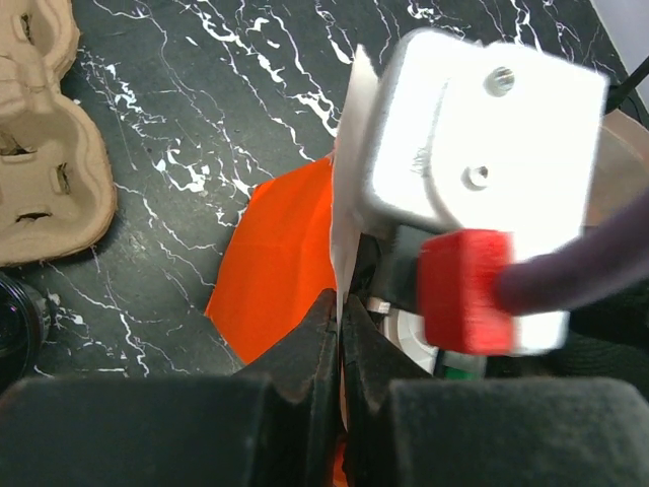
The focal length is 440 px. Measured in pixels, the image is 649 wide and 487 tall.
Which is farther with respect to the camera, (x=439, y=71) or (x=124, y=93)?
(x=124, y=93)

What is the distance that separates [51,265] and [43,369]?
75mm

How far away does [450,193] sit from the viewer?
7.7 cm

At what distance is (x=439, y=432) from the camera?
3.0 centimetres

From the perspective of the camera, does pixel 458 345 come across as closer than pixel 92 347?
Yes

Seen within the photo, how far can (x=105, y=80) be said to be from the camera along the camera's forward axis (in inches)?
13.61

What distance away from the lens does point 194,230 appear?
14.23 inches

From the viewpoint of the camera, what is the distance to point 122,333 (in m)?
0.340

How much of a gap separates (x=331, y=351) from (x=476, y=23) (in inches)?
19.23

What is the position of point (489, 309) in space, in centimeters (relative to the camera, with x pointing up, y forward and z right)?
(-1.0, 6.6, 2.5)

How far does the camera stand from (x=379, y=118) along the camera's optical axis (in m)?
0.081

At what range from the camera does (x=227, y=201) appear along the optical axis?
37.1 cm

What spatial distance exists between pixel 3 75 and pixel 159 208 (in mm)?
126

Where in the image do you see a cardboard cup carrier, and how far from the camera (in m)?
[6,142], 0.299 m

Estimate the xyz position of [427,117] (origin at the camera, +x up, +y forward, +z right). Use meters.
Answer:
(0.023, 0.080, 0.019)

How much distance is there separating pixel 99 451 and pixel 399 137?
0.066 meters

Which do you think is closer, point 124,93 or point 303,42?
point 124,93

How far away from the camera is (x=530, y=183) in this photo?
78 mm
